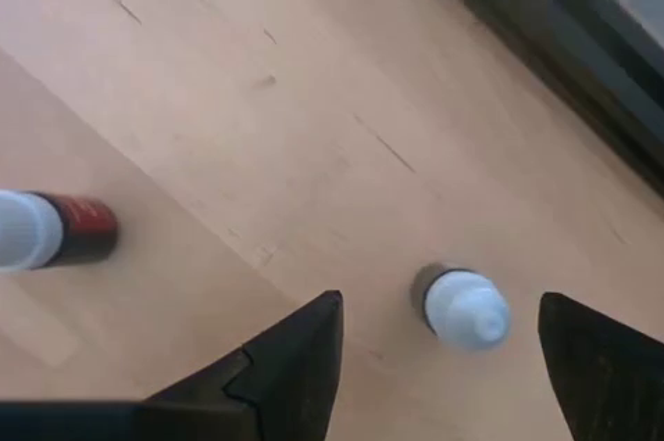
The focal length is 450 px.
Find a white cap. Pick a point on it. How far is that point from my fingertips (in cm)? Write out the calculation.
Where the fingertips would meet: at (439, 326), depth ~ 10.9 cm
White cap: at (6, 221), depth ~ 9.2 cm
Ahead = object depth - fingertip depth = 9.2 - 10.9 = -1.7 cm
Right of the fingertips ~ -9.1 cm
Down from the fingertips ~ -2.4 cm
Total distance = sqrt(ahead**2 + right**2 + down**2) = sqrt((-1.7)**2 + (-9.1)**2 + (-2.4)**2) = 9.6 cm
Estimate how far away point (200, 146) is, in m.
0.125
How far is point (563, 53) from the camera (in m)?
0.125
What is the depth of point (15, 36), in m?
0.119
